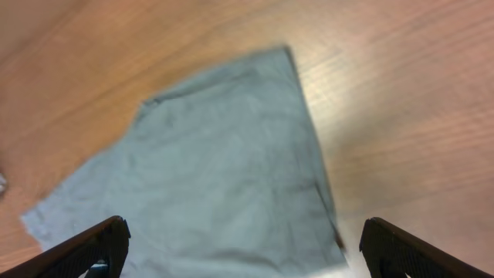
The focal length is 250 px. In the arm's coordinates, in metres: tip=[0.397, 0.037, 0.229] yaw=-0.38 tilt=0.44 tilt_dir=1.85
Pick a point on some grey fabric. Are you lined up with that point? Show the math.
Grey fabric: at (210, 177)
Where the gripper would land: (297, 150)
Gap right in the image ≈ -0.124 m
Gap up in the image ≈ -0.045 m
Image right, in the arm's axes = (cos(yaw), sin(yaw)) = (cos(-0.38), sin(-0.38)) = (0.929, -0.371)
Image up, in the arm's axes = (-sin(yaw), cos(yaw)) = (0.371, 0.929)
Move = gap right × image right + gap up × image up = -0.124 × (0.929, -0.371) + (-0.045) × (0.371, 0.929) = (-0.132, 0.004) m
New position = tip + move = (0.397, 0.037) + (-0.132, 0.004) = (0.265, 0.041) m
Length of the move = √((-0.132)² + 0.004²) = 0.132 m
Lined up (within 0.02 m)? 0.132 ≥ 0.02, so no
